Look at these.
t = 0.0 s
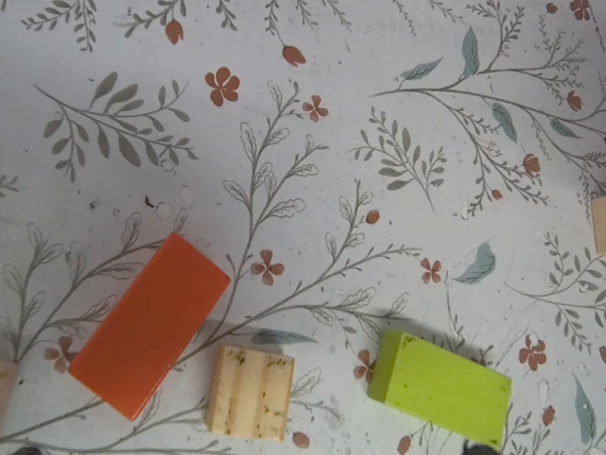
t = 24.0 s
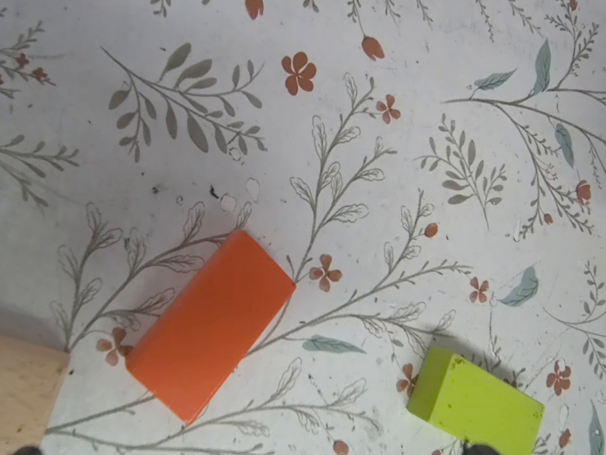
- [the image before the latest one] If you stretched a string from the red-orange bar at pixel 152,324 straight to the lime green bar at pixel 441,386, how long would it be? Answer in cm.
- Estimated: 12.5 centimetres.
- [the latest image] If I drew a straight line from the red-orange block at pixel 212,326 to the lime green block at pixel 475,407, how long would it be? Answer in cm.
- About 12.3 centimetres, straight-line.
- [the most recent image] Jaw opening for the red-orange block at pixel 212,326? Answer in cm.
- About 3.2 centimetres.
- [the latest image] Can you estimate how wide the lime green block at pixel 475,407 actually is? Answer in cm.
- 3.0 centimetres, roughly.
